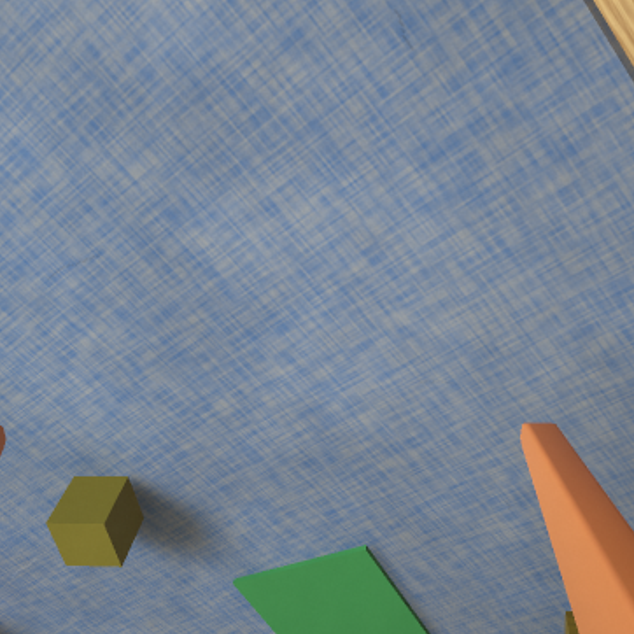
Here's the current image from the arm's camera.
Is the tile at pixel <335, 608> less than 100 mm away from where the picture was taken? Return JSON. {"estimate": false}
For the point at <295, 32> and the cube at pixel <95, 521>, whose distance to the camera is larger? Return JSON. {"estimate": "cube at pixel <95, 521>"}
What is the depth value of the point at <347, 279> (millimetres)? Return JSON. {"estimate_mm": 220}
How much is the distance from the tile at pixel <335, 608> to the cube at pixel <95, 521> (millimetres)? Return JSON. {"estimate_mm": 109}
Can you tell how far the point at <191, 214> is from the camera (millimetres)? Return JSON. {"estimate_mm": 215}
